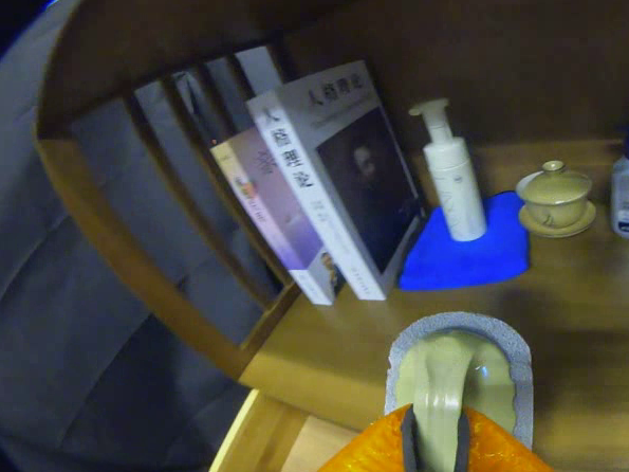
Question: Which is further into the scene, point (396, 309) or point (362, 386)?
Answer: Point (396, 309)

Question: How far is point (614, 355) from me, looking through this camera?
Answer: 16.8 centimetres

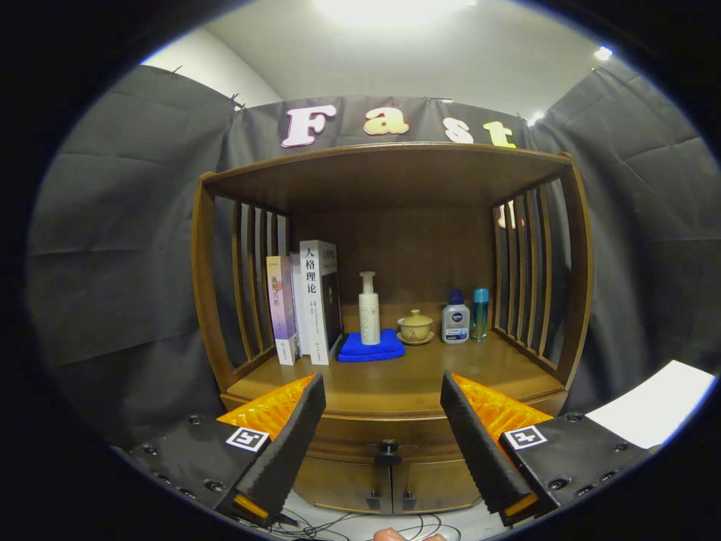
Question: Which is further into the scene, point (490, 395) or the white pump bottle at (369, 310)?
Answer: The white pump bottle at (369, 310)

Question: How far is the blue cloth at (372, 352) from me, looking through this camera?
Answer: 44.9 centimetres

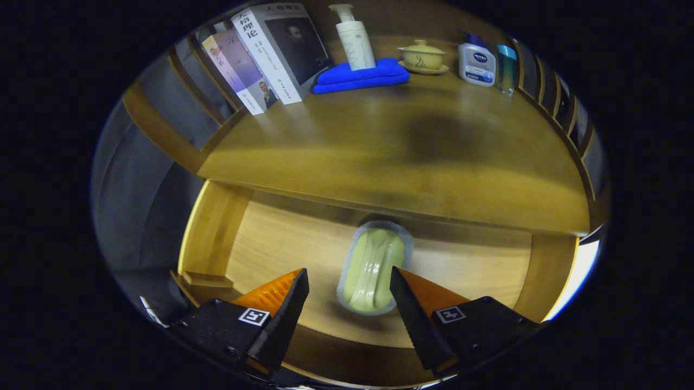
Question: Which is further into the scene, the wooden countertop at (379, 151) or point (213, 162)?
Answer: Point (213, 162)

Question: How far is point (464, 260) from me, looking through this camera?
Answer: 18.7 centimetres

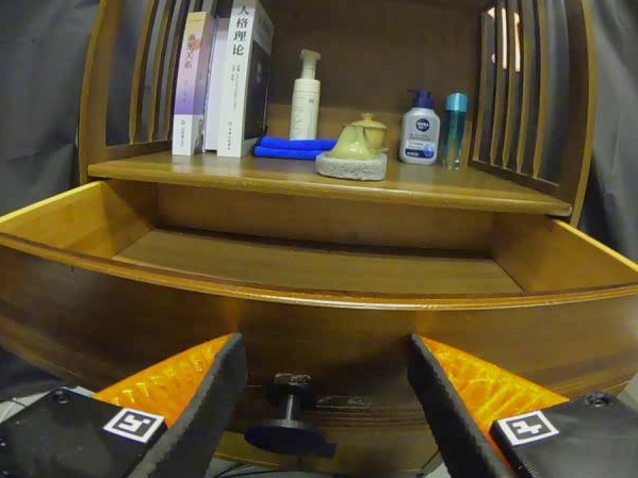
Question: Which is further into the scene, the white pump bottle at (306, 96) or the grey round stand at (352, 170)?
Answer: The white pump bottle

Question: How far is the slim teal bottle at (455, 129) from me, looking through this camera?
Answer: 51.4 centimetres

